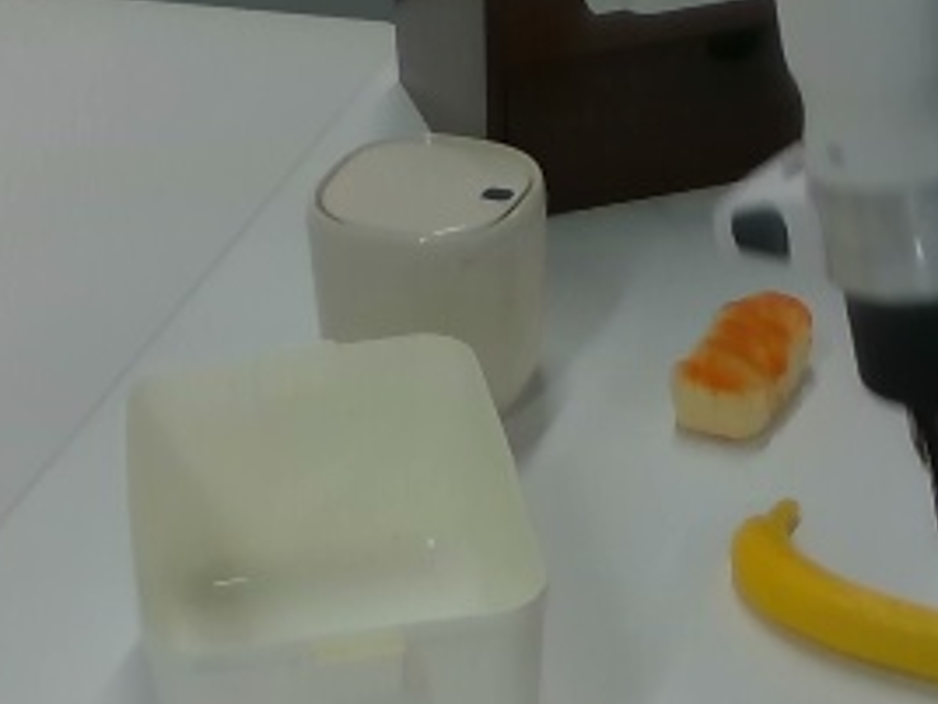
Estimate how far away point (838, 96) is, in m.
0.78
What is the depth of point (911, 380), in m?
0.84
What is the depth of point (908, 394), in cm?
85.0
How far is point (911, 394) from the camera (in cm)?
84.9
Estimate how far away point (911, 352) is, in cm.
83.7
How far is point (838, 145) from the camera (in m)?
0.80
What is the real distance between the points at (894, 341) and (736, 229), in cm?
8.3
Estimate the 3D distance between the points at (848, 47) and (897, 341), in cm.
12.8
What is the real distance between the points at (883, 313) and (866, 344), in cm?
2.4
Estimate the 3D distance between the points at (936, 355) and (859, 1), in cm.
15.1
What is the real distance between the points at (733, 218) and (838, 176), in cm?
7.5
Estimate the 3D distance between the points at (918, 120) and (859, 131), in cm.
2.2
